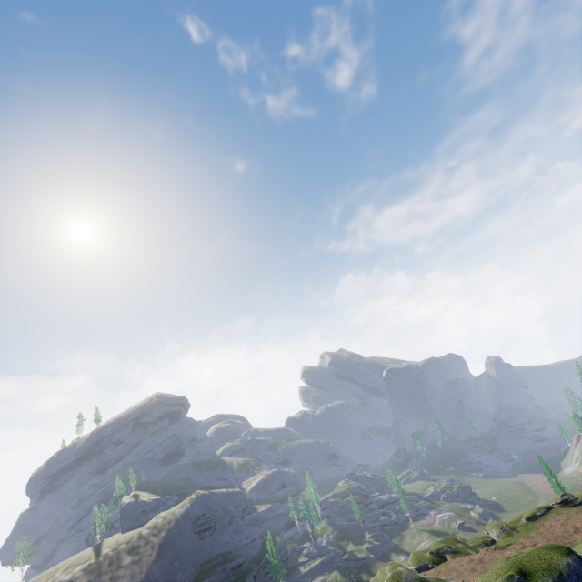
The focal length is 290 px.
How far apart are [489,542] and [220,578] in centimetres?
6822

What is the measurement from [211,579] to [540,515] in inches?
3105

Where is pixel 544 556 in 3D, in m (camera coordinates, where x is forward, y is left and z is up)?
(25.95, -22.59, -23.72)

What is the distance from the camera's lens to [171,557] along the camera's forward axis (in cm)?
7962

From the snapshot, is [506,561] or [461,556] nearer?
[506,561]

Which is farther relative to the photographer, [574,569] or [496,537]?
[496,537]

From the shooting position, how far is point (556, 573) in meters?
24.7

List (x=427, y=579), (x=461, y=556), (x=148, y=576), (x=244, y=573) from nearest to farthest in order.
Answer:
1. (x=427, y=579)
2. (x=461, y=556)
3. (x=148, y=576)
4. (x=244, y=573)

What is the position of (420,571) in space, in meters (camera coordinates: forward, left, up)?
(45.78, -20.39, -44.14)

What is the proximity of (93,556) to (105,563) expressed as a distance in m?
4.94

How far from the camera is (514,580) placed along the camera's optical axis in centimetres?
2520

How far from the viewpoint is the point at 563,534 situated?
4606 centimetres

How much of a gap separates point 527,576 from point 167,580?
3445 inches

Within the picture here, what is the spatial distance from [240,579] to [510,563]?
260 ft

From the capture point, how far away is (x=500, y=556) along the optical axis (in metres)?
43.4

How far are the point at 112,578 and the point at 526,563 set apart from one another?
306ft

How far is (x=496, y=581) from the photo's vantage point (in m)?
25.7

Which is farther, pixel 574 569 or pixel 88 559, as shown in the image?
pixel 88 559

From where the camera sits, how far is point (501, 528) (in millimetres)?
50719

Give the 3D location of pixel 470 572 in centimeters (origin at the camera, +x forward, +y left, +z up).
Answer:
(4088, -2523, -3953)

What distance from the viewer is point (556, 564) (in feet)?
82.4

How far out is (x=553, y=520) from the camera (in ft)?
164

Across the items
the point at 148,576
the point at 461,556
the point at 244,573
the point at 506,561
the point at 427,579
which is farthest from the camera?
the point at 244,573
